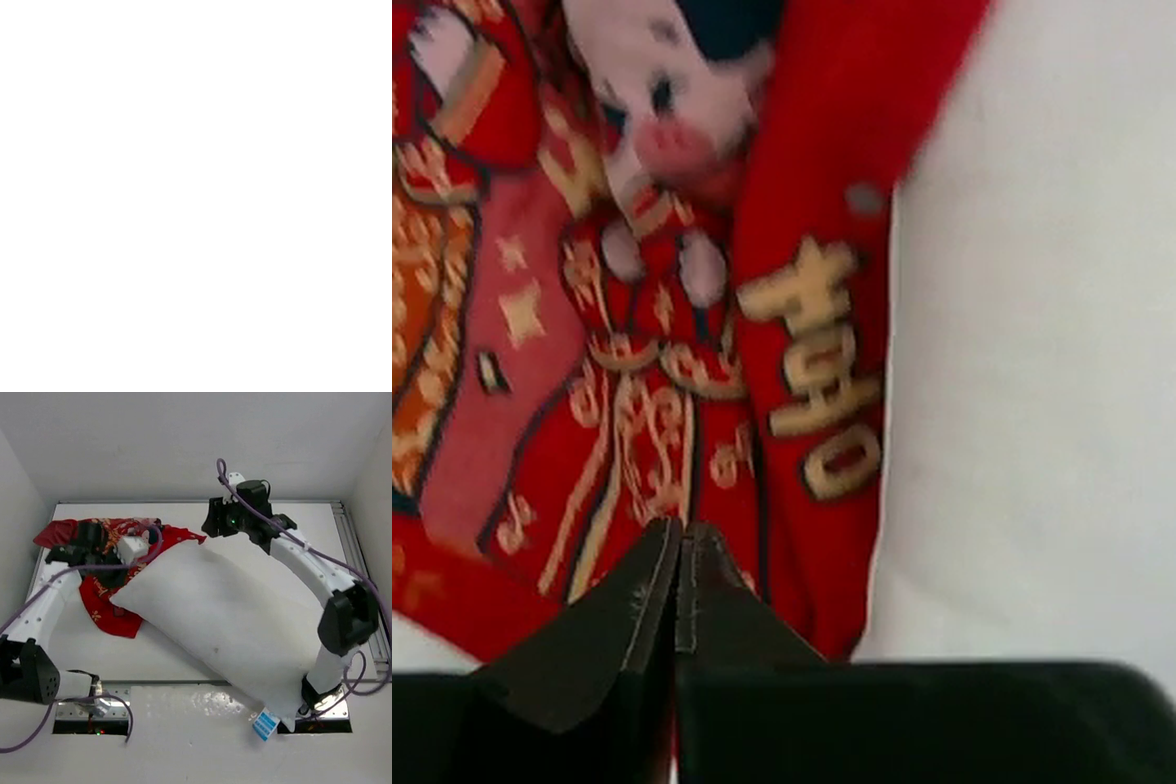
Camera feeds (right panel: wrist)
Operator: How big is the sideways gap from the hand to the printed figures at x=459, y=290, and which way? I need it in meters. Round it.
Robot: About 0.09m left, I think.
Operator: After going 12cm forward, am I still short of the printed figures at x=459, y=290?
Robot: Yes
